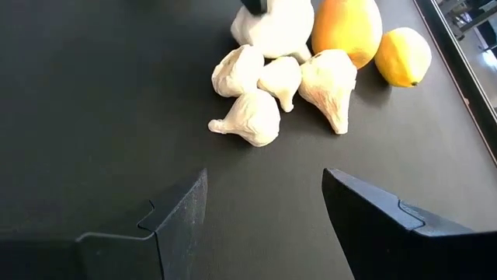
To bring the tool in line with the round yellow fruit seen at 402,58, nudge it right.
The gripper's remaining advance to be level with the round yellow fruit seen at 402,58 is 6.6 inches.
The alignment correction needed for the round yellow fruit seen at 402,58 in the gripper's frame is 5.6 inches to the right and 1.7 inches up.
